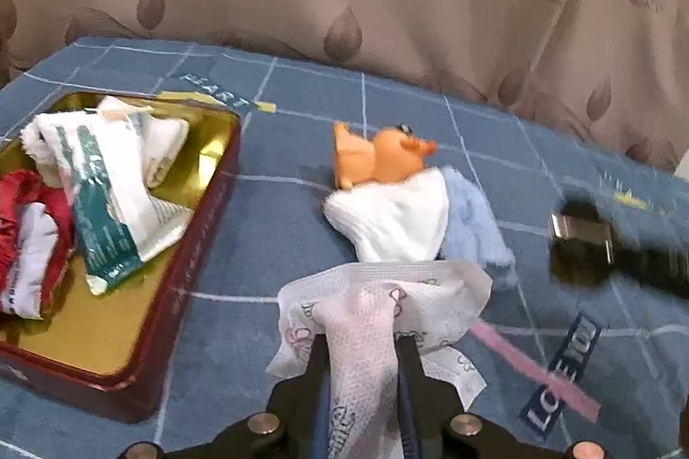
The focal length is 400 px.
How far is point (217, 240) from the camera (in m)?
0.266
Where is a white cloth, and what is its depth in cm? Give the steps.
Pixel: (397, 221)
Edge pixels: (342, 234), (448, 210)
Span in pixels = sqrt((448 - 342)^2 + (234 - 210)^2) = 109 px
Real span ≈ 7.8 cm
Distance = focal length * real span / span in pixels = 400 * 7.8 / 109 = 28.6 cm
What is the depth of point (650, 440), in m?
0.219
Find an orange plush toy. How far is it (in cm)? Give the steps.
Pixel: (393, 157)
Edge pixels: (335, 156), (432, 153)
Span in pixels = sqrt((432 - 335)^2 + (156 - 153)^2) = 97 px
Real span ≈ 7.6 cm
Distance = focal length * real span / span in pixels = 400 * 7.6 / 97 = 31.3 cm
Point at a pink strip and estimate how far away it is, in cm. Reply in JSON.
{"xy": [560, 387], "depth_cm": 24.6}
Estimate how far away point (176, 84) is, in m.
0.409
